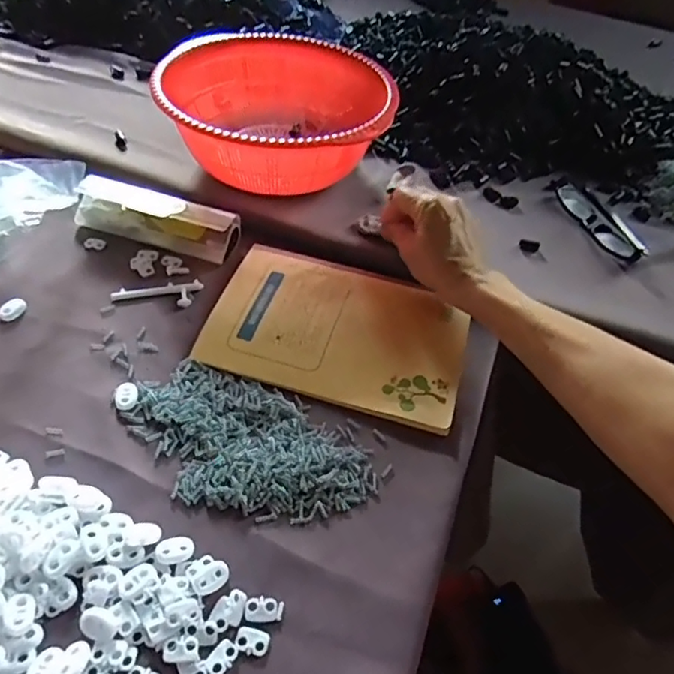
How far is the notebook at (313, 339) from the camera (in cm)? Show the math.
Opposite edges: (218, 299), (462, 371)
True size ≈ 20.9 cm
Size in the image = sqrt((462 - 218)^2 + (371 - 299)^2) = 254 px
Focal length ≈ 570 px
Depth = focal length * true size / size in the image = 570 * 20.9 / 254 = 46.9 cm
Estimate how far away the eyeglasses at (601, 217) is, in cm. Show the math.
Opposite edges: (559, 180), (638, 259)
True size ≈ 11.6 cm
Size in the image = sqrt((638 - 559)^2 + (259 - 180)^2) = 112 px
Depth = focal length * true size / size in the image = 570 * 11.6 / 112 = 59.0 cm
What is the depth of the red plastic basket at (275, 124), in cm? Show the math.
Opposite edges: (150, 95), (400, 95)
True size ≈ 25.8 cm
Size in the image = 400 - 150 = 250 px
Depth = focal length * true size / size in the image = 570 * 25.8 / 250 = 58.8 cm
